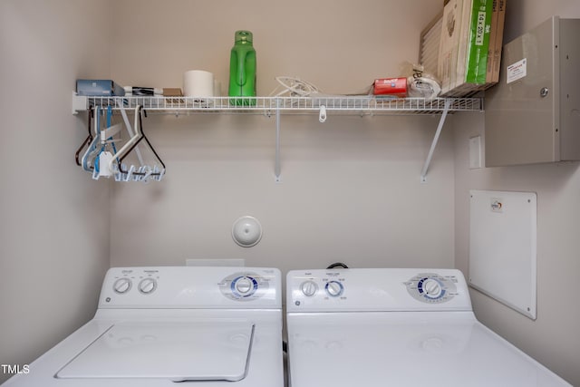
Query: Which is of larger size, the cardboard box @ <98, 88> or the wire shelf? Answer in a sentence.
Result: I'd go with the wire shelf.
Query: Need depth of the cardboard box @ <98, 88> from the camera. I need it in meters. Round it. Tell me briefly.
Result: Approximately 1.4 metres.
